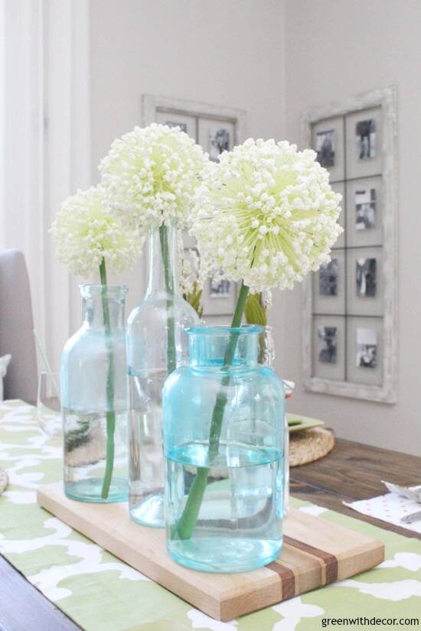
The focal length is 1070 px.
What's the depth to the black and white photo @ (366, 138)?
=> 284.4 cm
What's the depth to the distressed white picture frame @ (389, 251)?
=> 275.6 cm
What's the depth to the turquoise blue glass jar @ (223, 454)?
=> 91.3 cm
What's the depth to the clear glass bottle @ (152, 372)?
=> 101.0 cm
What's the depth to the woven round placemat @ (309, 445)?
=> 138.8 cm
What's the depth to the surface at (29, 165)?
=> 260.5 cm
